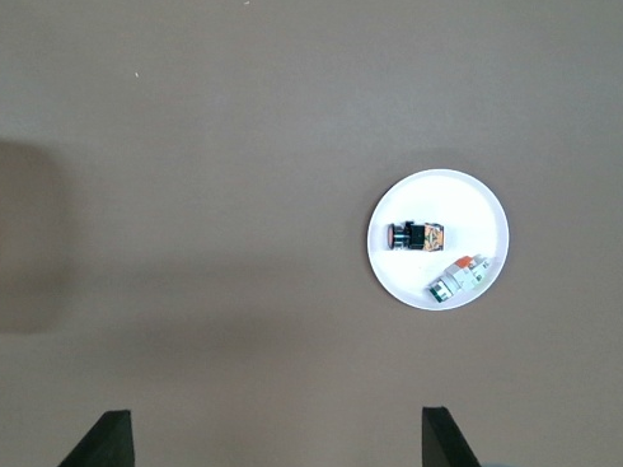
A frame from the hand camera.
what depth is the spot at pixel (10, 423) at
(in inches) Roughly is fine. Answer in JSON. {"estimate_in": 26}
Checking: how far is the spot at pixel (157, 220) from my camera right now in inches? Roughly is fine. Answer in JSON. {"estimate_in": 25}
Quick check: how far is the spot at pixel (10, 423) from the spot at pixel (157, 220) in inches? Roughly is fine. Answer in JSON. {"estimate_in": 14}
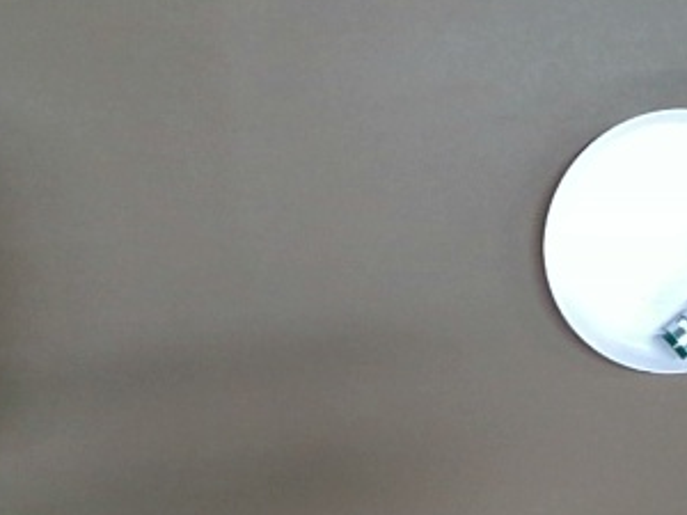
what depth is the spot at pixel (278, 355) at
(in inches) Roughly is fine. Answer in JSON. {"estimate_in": 26}
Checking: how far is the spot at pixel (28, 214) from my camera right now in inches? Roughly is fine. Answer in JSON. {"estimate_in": 26}
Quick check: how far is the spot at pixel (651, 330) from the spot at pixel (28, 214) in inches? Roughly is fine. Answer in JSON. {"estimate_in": 18}
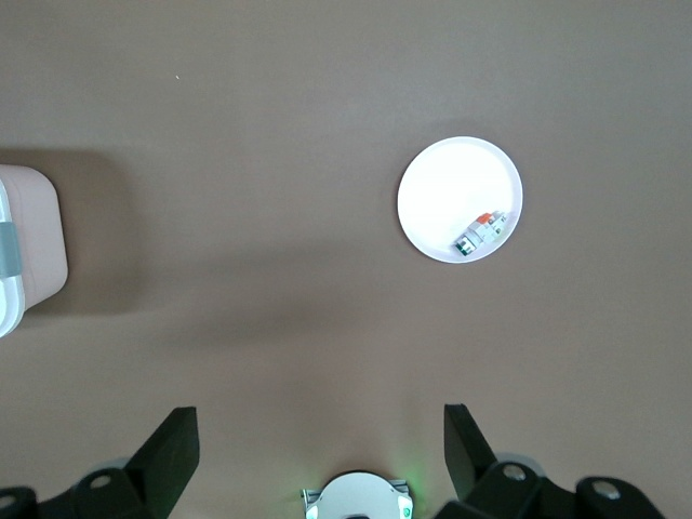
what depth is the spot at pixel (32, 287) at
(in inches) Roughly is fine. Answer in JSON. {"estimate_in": 21}
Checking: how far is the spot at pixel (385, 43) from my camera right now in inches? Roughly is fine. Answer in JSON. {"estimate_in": 23}
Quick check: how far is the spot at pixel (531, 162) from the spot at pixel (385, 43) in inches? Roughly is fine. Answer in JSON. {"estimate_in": 11}
